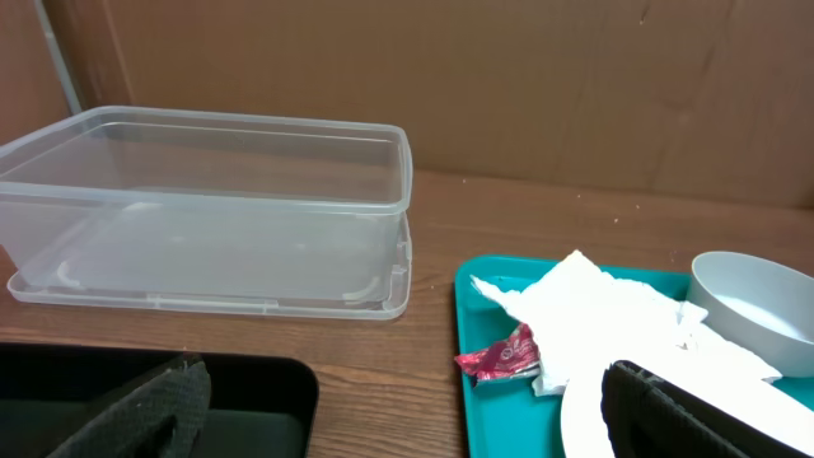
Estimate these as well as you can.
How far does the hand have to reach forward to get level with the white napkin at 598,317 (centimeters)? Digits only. 19.7
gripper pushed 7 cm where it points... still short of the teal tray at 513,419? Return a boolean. true
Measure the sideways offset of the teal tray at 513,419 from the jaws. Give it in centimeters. right by 6.8
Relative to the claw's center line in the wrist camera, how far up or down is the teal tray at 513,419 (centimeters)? down by 15.7
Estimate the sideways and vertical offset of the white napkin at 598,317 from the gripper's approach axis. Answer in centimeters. right by 15.3 / down by 13.7
